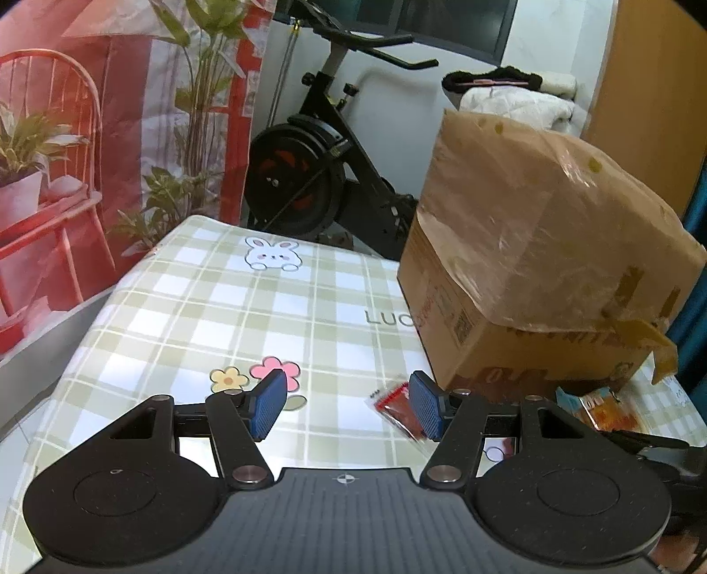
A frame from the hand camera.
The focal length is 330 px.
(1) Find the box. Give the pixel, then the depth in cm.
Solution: <530, 274>, 18.6 cm
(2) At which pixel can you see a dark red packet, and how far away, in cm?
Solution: <399, 407>, 24.7 cm
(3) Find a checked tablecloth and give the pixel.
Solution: <230, 304>
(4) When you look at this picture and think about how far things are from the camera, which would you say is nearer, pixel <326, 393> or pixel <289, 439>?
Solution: pixel <289, 439>
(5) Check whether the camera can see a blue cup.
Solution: no
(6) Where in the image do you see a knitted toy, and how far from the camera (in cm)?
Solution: I don't see a knitted toy.
